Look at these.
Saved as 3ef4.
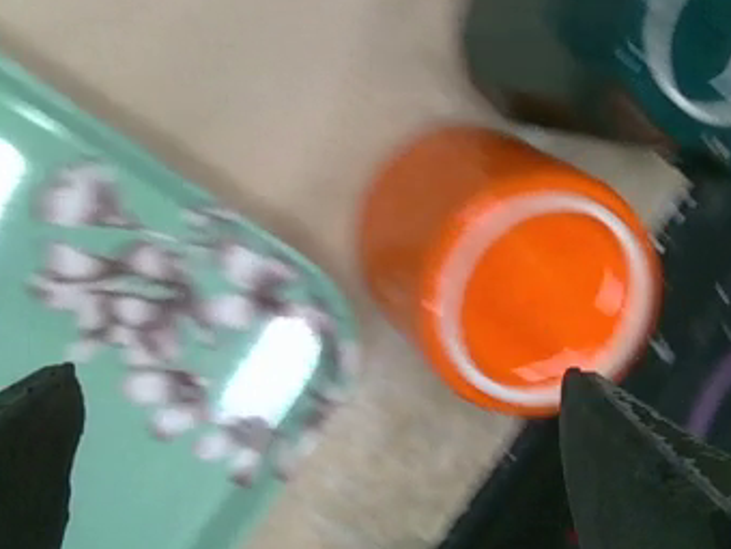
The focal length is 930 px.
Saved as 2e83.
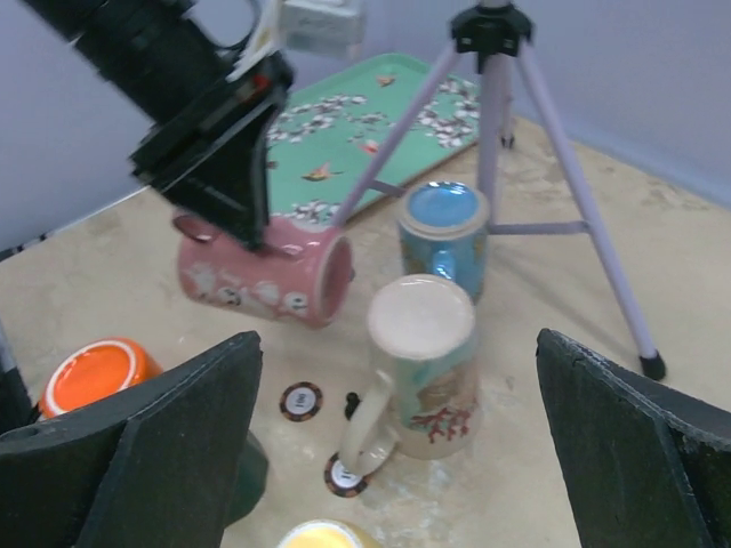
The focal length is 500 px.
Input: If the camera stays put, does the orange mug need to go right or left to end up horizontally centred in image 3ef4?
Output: left
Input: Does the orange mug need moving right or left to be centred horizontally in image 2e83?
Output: right
